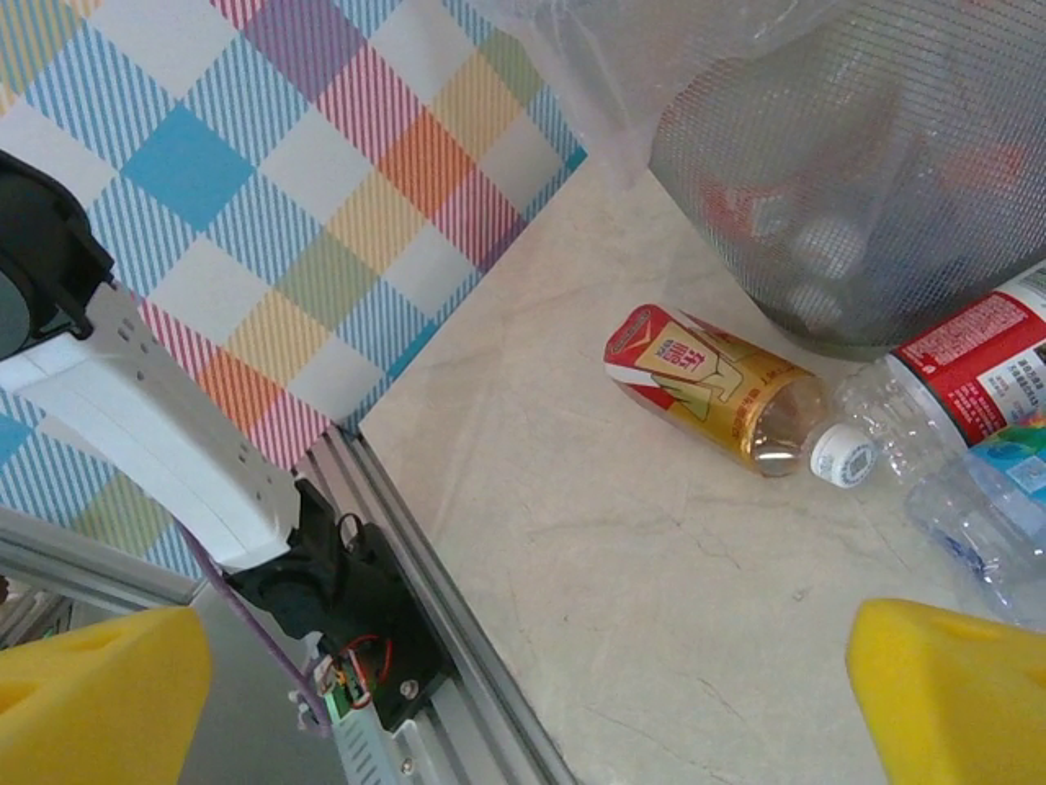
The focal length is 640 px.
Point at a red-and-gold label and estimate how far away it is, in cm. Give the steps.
Pixel: (703, 381)
Endpoints: (672, 418), (723, 331)
Size in pixels = sqrt((723 - 672)^2 + (418 - 331)^2) = 101 px
Real size ≈ 6.3 cm
Depth = focal length * real size / size in pixels = 640 * 6.3 / 101 = 39.9 cm
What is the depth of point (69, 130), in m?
0.571
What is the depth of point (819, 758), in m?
0.297
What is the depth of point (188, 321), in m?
0.676
